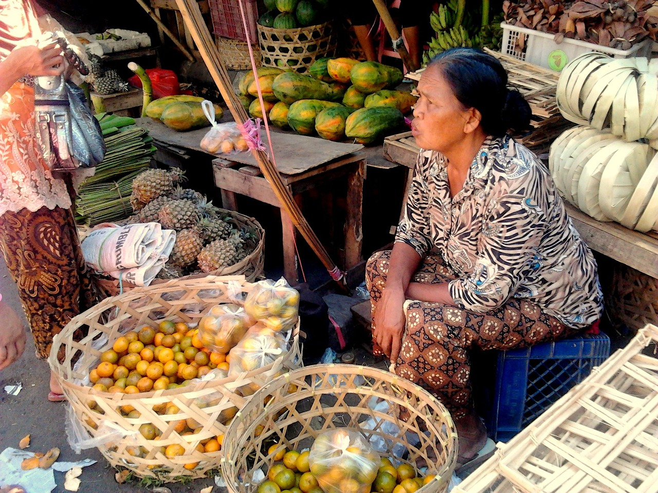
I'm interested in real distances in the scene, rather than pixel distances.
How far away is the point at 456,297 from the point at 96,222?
8.27 ft

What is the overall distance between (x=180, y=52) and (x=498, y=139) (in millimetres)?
5810

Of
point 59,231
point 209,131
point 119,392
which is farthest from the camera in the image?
point 209,131

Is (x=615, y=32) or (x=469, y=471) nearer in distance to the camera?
(x=469, y=471)

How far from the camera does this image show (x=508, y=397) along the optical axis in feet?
6.89

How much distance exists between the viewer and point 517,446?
1283 millimetres

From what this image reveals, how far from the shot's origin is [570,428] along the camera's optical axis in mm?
1354

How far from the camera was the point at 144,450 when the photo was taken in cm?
203

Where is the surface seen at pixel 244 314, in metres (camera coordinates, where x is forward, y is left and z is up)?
(2.33, 0.38, -0.31)

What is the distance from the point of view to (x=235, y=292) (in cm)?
241

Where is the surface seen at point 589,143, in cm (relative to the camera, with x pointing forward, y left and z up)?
(230, -117, 46)

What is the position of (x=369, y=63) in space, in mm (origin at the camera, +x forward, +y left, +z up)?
(3725, -297, 1331)

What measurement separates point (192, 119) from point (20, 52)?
181cm

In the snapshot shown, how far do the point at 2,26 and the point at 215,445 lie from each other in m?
1.80

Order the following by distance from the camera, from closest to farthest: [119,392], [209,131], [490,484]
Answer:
[490,484] < [119,392] < [209,131]

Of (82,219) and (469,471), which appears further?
(82,219)

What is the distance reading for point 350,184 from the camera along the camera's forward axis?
10.2ft

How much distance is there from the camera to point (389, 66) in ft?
13.0

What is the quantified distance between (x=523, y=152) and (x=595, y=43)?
1.26 m

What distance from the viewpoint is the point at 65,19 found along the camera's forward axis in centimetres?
658

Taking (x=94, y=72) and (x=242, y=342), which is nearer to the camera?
(x=242, y=342)

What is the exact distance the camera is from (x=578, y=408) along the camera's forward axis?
1.42 meters

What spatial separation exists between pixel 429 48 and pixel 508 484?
3.62 m
